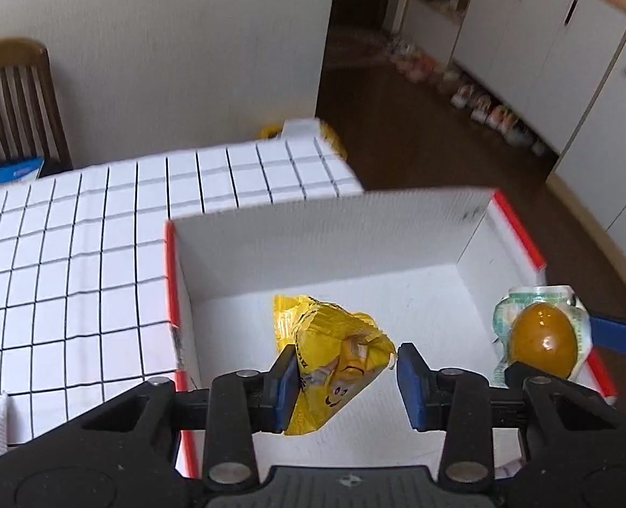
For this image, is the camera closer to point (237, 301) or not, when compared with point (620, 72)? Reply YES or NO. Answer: YES
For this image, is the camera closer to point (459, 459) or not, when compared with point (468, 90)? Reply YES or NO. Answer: YES
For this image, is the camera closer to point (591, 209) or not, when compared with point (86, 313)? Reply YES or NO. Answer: NO
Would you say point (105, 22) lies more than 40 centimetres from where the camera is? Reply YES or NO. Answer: YES
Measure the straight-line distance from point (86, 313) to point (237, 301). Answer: approximately 13.6 centimetres
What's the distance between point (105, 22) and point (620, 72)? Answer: approximately 168.3 centimetres
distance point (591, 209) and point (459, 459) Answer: approximately 175.6 centimetres
